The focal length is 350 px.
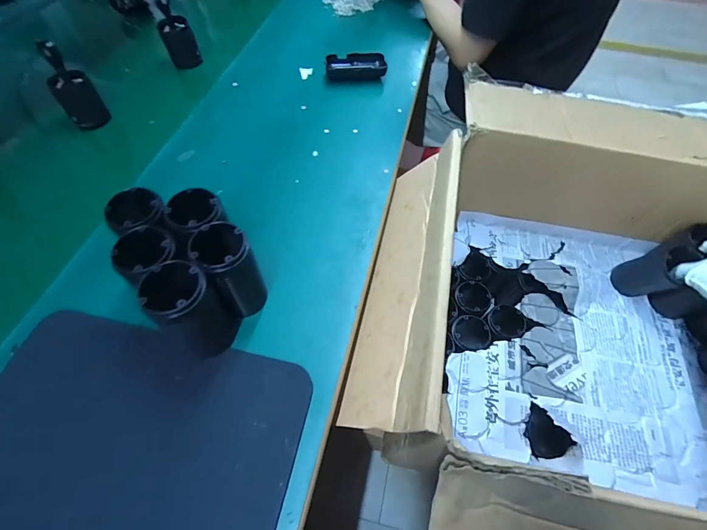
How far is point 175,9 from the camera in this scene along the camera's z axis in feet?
4.166

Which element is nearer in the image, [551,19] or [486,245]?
[486,245]

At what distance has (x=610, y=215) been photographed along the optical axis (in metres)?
0.532

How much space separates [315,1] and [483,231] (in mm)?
678

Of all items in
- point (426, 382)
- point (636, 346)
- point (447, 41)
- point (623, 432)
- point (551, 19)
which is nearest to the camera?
point (426, 382)

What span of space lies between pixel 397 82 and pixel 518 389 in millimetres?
545

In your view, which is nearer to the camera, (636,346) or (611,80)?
(636,346)

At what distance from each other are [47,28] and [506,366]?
1.327 m

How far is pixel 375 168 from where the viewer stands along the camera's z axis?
0.524m

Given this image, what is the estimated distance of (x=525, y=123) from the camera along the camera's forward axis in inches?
19.86

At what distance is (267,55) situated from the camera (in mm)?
675

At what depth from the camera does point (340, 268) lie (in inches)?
18.07

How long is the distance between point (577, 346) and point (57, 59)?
0.854 m

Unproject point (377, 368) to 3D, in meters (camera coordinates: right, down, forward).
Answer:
(0.025, 0.107, 0.368)

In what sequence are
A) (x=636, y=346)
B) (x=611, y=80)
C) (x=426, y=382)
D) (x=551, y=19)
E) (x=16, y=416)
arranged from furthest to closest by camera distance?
(x=611, y=80), (x=551, y=19), (x=636, y=346), (x=16, y=416), (x=426, y=382)

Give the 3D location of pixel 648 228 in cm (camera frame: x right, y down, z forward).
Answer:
(45.0, -5.5, 53.7)

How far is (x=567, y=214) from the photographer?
0.550 metres

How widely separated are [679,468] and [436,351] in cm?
38.3

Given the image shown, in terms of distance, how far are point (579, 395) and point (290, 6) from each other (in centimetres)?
94.5

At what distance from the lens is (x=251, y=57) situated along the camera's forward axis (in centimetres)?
66.5

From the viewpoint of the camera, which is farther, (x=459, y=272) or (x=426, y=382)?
(x=459, y=272)

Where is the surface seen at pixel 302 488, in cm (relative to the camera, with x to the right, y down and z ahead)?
(-4.4, 19.4, 30.6)

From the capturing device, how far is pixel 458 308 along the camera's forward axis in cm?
52.4
